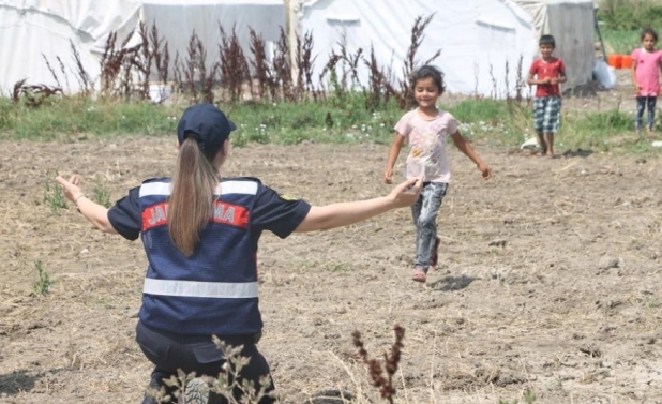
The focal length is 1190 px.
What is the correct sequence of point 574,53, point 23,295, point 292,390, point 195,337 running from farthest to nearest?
point 574,53, point 23,295, point 292,390, point 195,337

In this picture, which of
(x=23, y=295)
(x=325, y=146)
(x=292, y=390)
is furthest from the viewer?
(x=325, y=146)

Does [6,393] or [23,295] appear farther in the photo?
[23,295]

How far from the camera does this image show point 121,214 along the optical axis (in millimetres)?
4159

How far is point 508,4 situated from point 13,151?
32.5ft

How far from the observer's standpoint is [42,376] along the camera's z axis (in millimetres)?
5165

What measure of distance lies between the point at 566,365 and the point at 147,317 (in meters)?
1.94

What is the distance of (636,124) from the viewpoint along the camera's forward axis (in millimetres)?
13893

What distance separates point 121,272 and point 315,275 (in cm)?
118

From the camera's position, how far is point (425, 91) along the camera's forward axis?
6.88 metres

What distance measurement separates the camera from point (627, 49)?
91.5 ft

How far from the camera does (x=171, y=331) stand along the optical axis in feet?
13.1

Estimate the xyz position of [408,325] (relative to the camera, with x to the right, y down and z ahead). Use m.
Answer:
(0.38, 0.61, 5.84)

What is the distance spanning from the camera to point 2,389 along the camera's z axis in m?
5.03

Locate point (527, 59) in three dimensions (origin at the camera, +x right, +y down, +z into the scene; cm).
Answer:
(321, -232, 1938)

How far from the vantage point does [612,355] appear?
524 centimetres

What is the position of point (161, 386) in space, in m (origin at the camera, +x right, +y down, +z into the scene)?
(-0.59, 0.64, 4.12)

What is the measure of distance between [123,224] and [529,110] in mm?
11236

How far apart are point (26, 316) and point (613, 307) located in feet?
10.1

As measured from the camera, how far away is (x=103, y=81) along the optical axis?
614 inches

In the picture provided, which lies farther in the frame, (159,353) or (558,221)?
(558,221)

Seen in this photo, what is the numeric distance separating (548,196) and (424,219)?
3129mm

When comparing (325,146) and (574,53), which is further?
(574,53)
